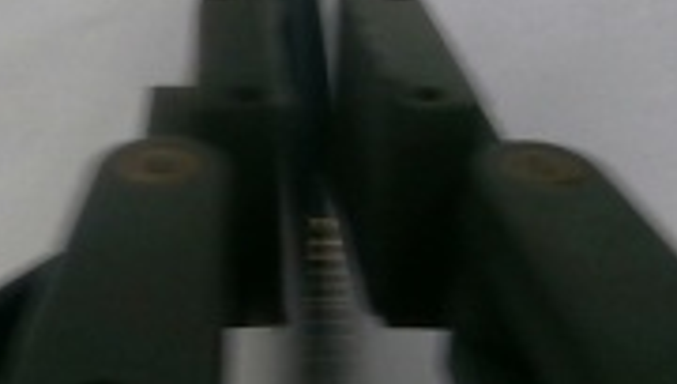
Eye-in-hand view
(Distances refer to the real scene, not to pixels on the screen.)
The distance of the point at (122, 175) from the point at (472, 43) is about 5 cm.
The straight-line distance between the point at (660, 141) and the point at (193, 231) is 7 cm.
Judging by eye, the point at (517, 303) is 7 cm from the camera.
Between the point at (445, 47) and the point at (472, 43), the one that lies farther from the camera is the point at (472, 43).
From the camera's viewpoint, the farther of the point at (562, 220) and the point at (660, 141) is the point at (660, 141).
The point at (122, 175) lies at roughly 8 cm from the camera.
The point at (193, 231) lies at roughly 7 cm from the camera.
